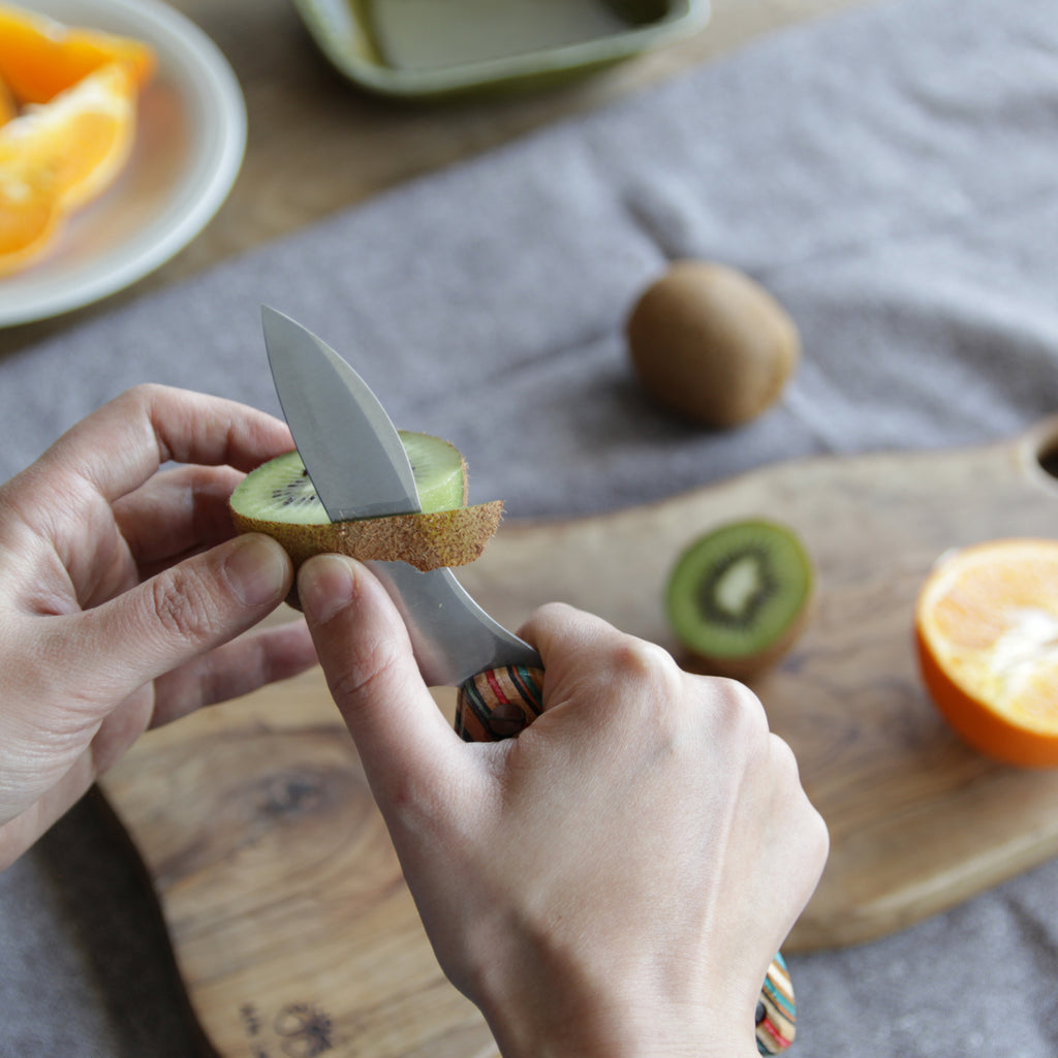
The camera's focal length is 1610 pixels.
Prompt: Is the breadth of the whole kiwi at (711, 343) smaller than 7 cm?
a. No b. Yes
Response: b.

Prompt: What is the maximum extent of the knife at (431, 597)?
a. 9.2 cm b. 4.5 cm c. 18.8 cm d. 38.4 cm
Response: c.

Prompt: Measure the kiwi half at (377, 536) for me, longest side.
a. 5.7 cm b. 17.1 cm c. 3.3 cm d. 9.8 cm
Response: a.

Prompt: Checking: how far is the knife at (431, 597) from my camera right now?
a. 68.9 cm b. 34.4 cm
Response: b.

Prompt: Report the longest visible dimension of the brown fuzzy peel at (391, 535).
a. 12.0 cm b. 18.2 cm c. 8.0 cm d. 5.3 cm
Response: d.

